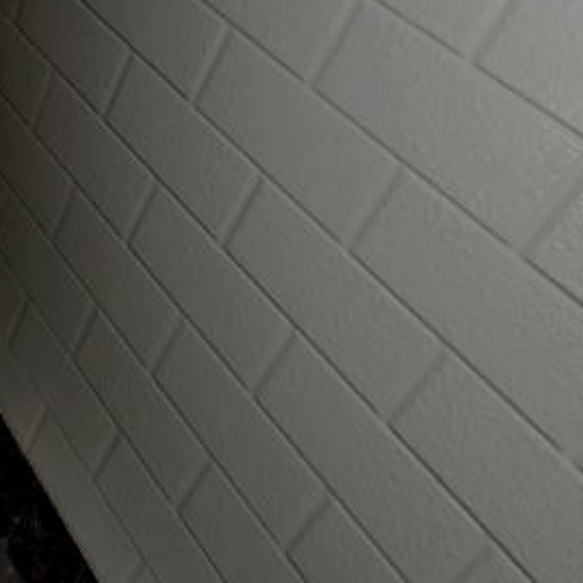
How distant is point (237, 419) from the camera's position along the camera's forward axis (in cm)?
128

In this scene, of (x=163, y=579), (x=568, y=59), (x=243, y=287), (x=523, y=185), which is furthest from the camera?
(x=163, y=579)

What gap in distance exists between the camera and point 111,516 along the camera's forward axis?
1.56 meters

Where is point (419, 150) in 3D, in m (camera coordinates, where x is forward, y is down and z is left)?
(0.97, -0.20, -0.18)

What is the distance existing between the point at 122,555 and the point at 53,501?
249 mm

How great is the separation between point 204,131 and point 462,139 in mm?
482

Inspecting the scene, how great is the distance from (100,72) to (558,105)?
90 centimetres

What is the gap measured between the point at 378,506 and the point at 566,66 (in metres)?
0.69

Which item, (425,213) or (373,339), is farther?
(373,339)

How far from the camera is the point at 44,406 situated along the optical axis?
1658mm

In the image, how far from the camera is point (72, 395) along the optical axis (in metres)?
1.58

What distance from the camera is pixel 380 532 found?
1141 millimetres

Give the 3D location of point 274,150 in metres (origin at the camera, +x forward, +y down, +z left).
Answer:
(1.12, -0.24, 0.03)

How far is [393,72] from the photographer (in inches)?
38.2

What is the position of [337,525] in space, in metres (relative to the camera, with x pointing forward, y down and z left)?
(1.19, 0.36, -0.07)

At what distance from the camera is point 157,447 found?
143cm

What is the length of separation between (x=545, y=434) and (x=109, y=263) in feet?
2.89

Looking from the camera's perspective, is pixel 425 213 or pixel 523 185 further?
pixel 425 213

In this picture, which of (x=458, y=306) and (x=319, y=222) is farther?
(x=319, y=222)

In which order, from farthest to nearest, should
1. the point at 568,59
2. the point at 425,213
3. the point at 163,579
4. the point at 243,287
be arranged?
the point at 163,579
the point at 243,287
the point at 425,213
the point at 568,59

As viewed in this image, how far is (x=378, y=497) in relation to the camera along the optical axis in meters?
1.13

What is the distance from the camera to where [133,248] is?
4.52 ft

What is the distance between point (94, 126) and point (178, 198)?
29 centimetres
